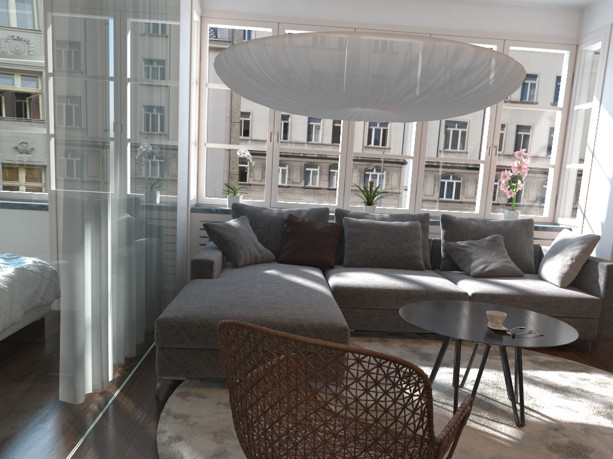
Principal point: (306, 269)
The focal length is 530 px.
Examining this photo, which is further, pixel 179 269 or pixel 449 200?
pixel 449 200

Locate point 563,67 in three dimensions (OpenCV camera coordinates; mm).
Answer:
(14757, -11614, 30384)

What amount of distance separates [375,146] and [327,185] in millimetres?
6691

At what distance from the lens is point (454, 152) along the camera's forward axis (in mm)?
52372

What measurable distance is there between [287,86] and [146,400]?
1622 mm

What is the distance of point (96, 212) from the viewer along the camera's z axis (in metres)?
2.22

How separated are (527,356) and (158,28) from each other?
10.4 ft

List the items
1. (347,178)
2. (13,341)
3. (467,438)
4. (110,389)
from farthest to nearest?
1. (347,178)
2. (110,389)
3. (467,438)
4. (13,341)

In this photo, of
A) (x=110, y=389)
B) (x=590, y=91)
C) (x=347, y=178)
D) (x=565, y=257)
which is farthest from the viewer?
(x=590, y=91)

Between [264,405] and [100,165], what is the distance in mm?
1358

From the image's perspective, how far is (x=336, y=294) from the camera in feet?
11.9

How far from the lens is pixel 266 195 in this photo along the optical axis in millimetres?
4981

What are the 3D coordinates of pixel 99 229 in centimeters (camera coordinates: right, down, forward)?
(-89, -17, 227)

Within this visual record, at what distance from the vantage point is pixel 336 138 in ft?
191

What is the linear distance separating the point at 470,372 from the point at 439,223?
1.89 meters

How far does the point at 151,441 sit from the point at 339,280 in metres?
1.90

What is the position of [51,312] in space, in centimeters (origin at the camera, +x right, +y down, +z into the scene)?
(-88, 15, 182)

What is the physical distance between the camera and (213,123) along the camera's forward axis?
60.1 meters

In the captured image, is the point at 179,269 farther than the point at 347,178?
No

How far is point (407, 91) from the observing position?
2.12 meters

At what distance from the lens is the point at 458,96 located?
221cm

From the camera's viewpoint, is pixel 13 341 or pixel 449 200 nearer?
pixel 13 341

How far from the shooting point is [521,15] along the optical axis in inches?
190
